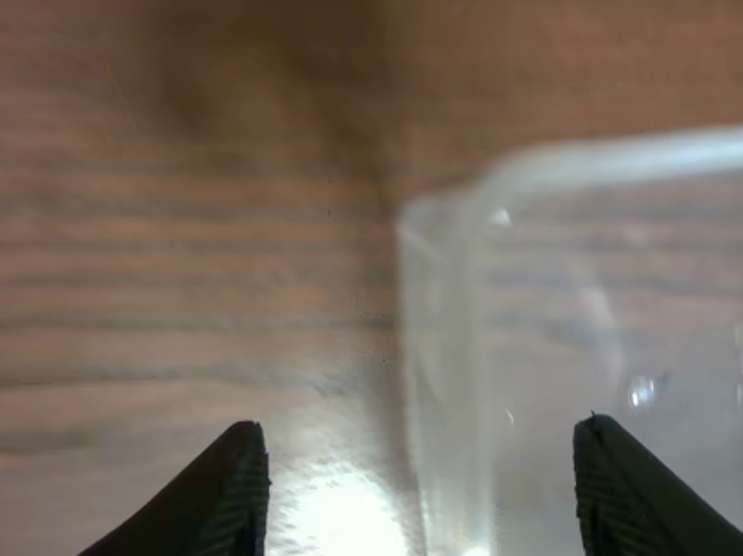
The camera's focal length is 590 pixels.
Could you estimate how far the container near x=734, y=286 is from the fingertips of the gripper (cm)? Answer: 18.3
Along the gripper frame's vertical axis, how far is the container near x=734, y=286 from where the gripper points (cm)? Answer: 4.8 down
